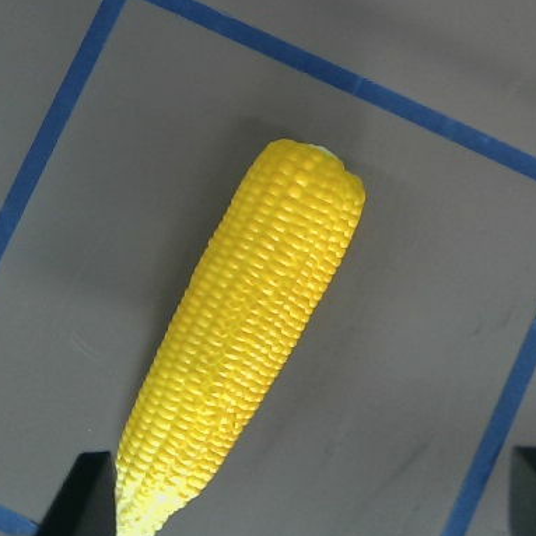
how far do the fingers have to go forward to get to the corn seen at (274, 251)
Answer:
3.6 inches.
Please report the left/right offset of the corn from the gripper.
Answer:
Left: 0.2 inches.
